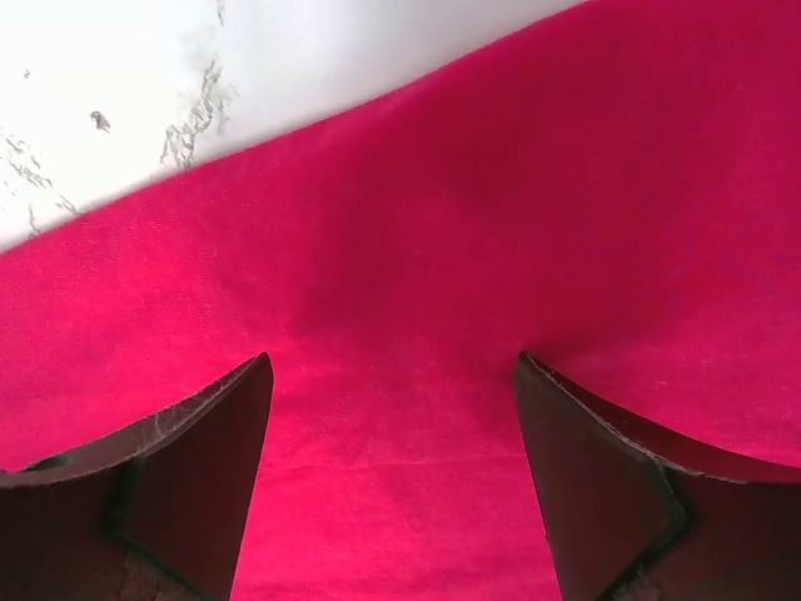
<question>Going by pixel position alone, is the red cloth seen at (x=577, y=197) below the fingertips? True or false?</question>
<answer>false</answer>
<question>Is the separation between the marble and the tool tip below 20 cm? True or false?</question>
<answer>true</answer>
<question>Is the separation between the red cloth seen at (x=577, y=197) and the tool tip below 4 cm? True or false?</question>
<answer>false</answer>
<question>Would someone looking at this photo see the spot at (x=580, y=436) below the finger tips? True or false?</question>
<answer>true</answer>
